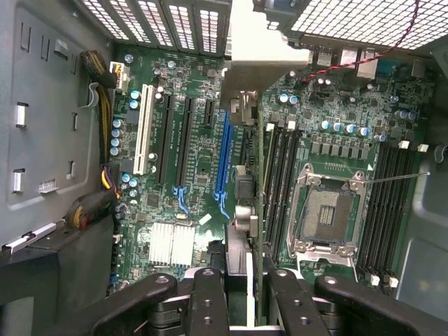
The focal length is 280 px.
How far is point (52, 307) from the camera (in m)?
0.170
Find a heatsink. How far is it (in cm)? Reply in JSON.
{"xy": [171, 243], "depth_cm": 28.5}
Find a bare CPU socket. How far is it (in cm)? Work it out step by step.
Position in the image: (329, 211)
Edges: (324, 242), (331, 189)
Span in pixels = √((331 − 324)² + (242 − 189)²) = 53 px
Actual span ≈ 5.8 cm
Distance from the camera = focal length × actual span ÷ span in pixels = 280 × 5.8 ÷ 53 = 30.6 cm
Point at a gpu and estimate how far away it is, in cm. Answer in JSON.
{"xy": [246, 113], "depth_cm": 11.8}
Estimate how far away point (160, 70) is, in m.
0.270
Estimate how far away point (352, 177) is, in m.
0.287
